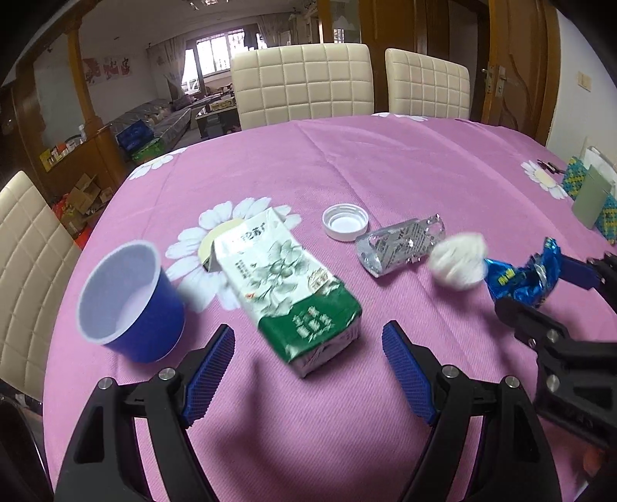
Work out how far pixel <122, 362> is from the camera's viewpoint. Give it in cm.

13.5 cm

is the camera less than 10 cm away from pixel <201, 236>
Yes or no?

no

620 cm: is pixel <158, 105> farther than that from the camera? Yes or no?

no

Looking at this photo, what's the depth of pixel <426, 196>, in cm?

24.0 cm

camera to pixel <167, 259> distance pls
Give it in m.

0.205 m

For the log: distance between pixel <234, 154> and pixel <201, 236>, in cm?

20.6 cm

